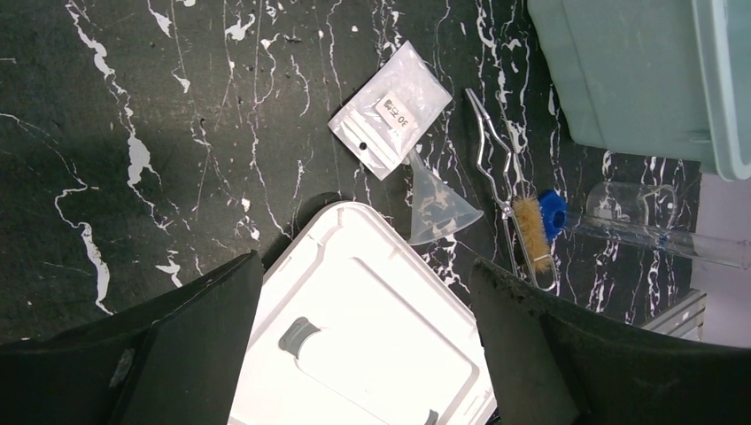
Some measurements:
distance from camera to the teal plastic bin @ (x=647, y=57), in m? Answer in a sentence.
The distance from the camera to the teal plastic bin @ (x=647, y=57) is 0.299 meters.
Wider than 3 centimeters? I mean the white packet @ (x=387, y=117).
Yes
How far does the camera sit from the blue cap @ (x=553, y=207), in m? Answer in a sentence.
Looking through the camera, the blue cap @ (x=553, y=207) is about 0.403 meters away.
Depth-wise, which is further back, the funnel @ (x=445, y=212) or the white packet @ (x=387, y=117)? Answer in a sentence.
Of the funnel @ (x=445, y=212) and the white packet @ (x=387, y=117), the more remote from the camera is the funnel.
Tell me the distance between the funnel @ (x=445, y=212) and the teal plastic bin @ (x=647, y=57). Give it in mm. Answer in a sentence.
The distance from the funnel @ (x=445, y=212) to the teal plastic bin @ (x=647, y=57) is 200 millimeters.
